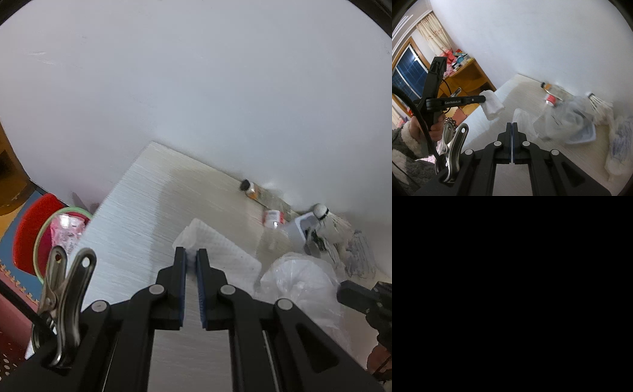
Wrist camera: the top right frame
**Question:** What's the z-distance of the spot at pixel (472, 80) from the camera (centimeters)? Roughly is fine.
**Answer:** 145 centimetres

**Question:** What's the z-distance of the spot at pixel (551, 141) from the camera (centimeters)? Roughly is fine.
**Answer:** 19 centimetres

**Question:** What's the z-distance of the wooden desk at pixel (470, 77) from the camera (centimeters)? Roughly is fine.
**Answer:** 139 centimetres

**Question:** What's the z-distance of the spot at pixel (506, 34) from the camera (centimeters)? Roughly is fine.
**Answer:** 25 centimetres

